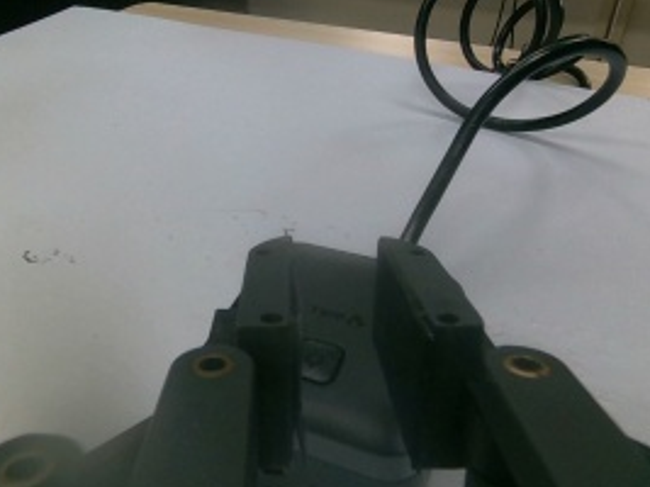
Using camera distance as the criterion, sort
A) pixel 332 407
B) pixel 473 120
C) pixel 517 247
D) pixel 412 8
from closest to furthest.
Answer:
pixel 332 407, pixel 473 120, pixel 517 247, pixel 412 8

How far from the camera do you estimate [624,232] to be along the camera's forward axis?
0.814ft

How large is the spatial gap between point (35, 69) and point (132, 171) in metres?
0.223

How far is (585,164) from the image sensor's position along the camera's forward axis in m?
0.291

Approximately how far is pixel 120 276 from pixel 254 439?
0.197 m

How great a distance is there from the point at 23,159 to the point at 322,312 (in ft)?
0.921

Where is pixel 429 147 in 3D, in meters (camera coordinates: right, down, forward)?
(0.060, -0.056, 0.313)

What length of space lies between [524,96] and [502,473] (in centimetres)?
33.6

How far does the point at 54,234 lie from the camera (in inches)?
10.50

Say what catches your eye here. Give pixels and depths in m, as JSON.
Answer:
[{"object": "adapter", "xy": [334, 322], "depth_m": 0.138}]

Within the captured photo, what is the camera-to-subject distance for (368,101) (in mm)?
361

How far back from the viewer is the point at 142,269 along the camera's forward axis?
24.4 centimetres

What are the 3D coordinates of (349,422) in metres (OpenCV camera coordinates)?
(0.005, 0.040, 0.117)

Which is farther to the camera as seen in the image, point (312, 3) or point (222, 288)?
point (312, 3)

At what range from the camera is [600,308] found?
215mm

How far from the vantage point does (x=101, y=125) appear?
14.16 inches

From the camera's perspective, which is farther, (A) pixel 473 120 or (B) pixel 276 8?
(B) pixel 276 8

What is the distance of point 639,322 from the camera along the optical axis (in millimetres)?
209
